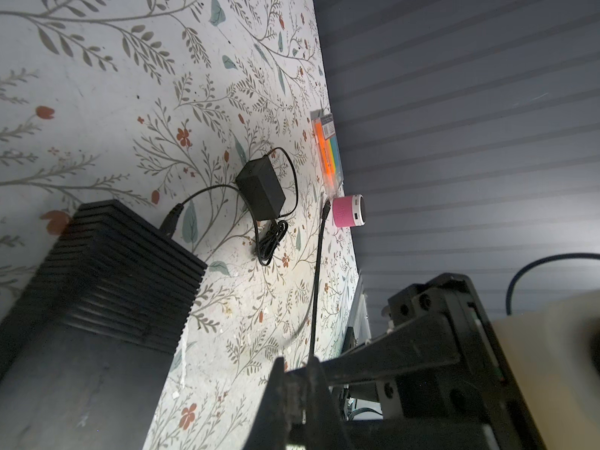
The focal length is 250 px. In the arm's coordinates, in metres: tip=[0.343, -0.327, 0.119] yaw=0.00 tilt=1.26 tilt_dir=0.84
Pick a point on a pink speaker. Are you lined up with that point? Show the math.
Pink speaker: pixel (346, 205)
Where the gripper would land if it went straight down: (293, 373)
Gap right in the picture ≈ 0.386 m
Gap up in the picture ≈ 0.221 m
Picture right, in the arm's axes = (cos(yaw), sin(yaw)) = (cos(0.00), sin(0.00)) = (1.000, 0.000)
Picture up, in the arm's axes = (-sin(yaw), cos(yaw)) = (0.000, 1.000)
Move = gap right × picture right + gap up × picture up = 0.386 × (1.000, 0.000) + 0.221 × (0.000, 1.000) = (0.386, 0.221) m
Goal = tip + move = (0.343, -0.327) + (0.386, 0.221) = (0.729, -0.106) m
Length of the move = √(0.386² + 0.221²) = 0.445 m
Lined up (within 0.02 m)? 0.445 ≥ 0.02, so no
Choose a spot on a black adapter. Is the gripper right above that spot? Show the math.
Black adapter: pixel (258, 184)
Where the gripper would land if it went straight down: (293, 373)
Gap right in the picture ≈ 0.082 m (measured parallel to the ground, though from here the point appears left of the landing spot)
Gap up in the picture ≈ 0.127 m
Picture right, in the arm's axes = (cos(yaw), sin(yaw)) = (cos(0.00), sin(0.00)) = (1.000, 0.000)
Picture up, in the arm's axes = (-sin(yaw), cos(yaw)) = (0.000, 1.000)
Move = gap right × picture right + gap up × picture up = 0.082 × (1.000, 0.000) + 0.127 × (0.000, 1.000) = (0.082, 0.127) m
Goal = tip + move = (0.343, -0.327) + (0.082, 0.127) = (0.425, -0.200) m
Length of the move = √(0.082² + 0.127²) = 0.151 m
Lined up (within 0.02 m)? 0.151 ≥ 0.02, so no
